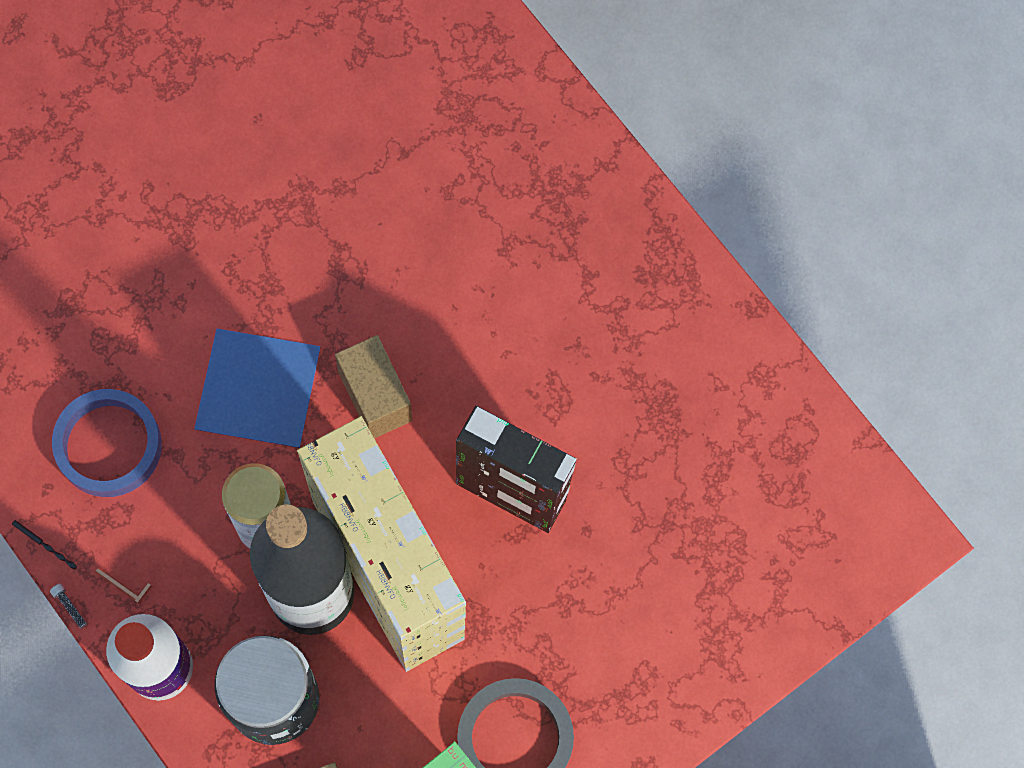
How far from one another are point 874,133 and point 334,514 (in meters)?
1.43

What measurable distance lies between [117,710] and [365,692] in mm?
881

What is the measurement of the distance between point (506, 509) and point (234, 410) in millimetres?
266

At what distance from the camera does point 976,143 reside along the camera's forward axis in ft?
9.33

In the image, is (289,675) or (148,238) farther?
(148,238)

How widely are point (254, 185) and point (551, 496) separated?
453mm

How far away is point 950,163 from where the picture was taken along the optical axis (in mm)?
2833

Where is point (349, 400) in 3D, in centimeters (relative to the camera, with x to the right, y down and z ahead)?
(-14.9, 1.5, 188.4)

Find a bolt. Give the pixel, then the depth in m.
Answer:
(67,604), 1.817 m

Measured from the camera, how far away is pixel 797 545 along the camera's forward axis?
6.100 ft

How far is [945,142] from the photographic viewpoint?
2.84 meters

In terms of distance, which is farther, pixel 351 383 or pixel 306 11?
pixel 306 11

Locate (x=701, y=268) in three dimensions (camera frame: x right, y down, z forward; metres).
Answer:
(0.178, -0.109, 1.928)

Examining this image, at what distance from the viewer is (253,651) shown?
1693mm

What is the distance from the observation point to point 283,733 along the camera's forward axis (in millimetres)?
1729

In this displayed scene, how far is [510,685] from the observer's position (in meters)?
1.79

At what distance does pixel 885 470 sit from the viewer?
188.1 centimetres

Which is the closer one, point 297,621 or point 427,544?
point 427,544
